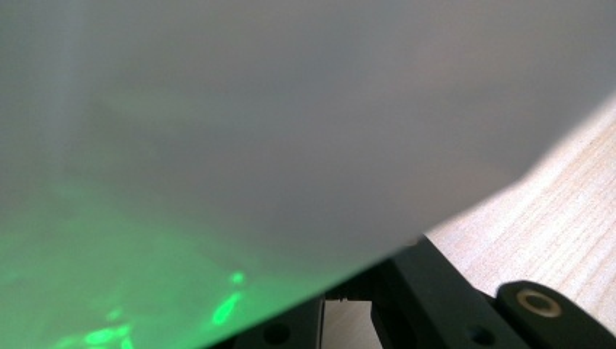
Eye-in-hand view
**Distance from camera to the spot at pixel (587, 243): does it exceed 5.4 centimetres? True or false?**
True.

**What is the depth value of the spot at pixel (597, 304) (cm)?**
I'd say 10.4 centimetres.

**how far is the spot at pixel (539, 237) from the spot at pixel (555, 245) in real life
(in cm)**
Approximately 0.5 centimetres.

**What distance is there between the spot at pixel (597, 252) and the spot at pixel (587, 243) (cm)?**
About 0.4 centimetres, straight-line.

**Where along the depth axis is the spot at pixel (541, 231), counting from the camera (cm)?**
The spot at pixel (541, 231) sits about 11.4 centimetres away.

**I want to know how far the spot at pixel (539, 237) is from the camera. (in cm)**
Looks like 11.4 centimetres.

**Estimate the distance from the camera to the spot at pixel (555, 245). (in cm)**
11.2 centimetres or so.

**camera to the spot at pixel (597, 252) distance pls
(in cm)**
11.0 centimetres or so.

